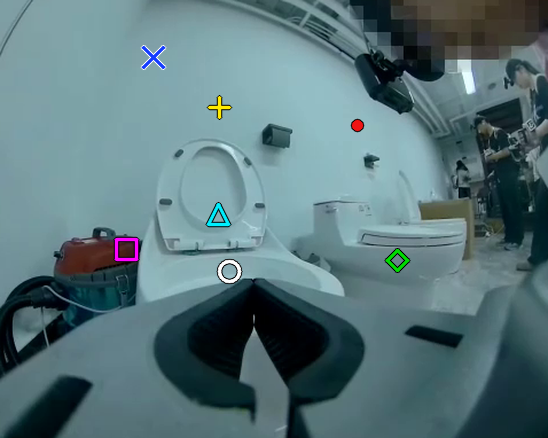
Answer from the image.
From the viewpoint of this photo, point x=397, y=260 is 633 millimetres away.
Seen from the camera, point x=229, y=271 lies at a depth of 511 millimetres.
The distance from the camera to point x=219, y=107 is 901 millimetres.
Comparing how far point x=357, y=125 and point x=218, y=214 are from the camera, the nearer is point x=218, y=214.
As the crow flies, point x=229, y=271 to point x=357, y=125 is 1871 millimetres.
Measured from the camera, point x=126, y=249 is 466 millimetres away.
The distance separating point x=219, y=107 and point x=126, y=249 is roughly 933 millimetres.
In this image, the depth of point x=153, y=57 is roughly 660 millimetres.
